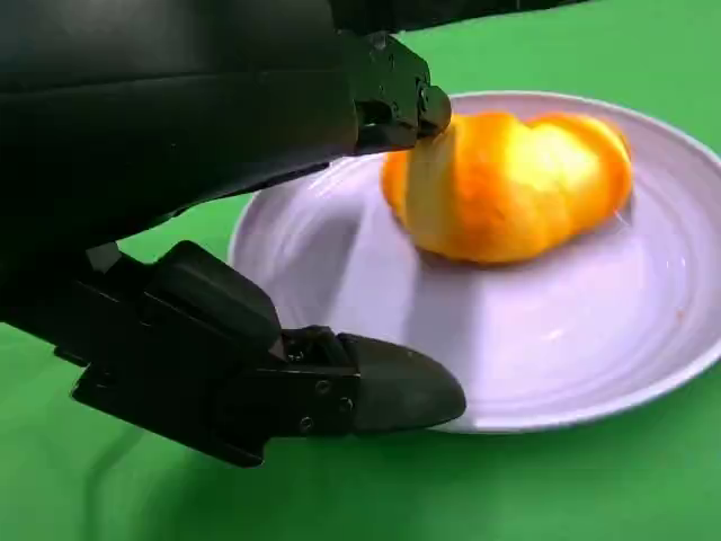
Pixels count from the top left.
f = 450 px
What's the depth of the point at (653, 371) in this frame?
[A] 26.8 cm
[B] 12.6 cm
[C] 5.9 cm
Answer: [B]
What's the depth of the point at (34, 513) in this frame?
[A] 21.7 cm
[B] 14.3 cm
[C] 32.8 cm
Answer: [B]
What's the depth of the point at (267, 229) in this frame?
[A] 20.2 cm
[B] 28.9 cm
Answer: [A]
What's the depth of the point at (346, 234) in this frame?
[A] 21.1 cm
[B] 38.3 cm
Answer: [A]
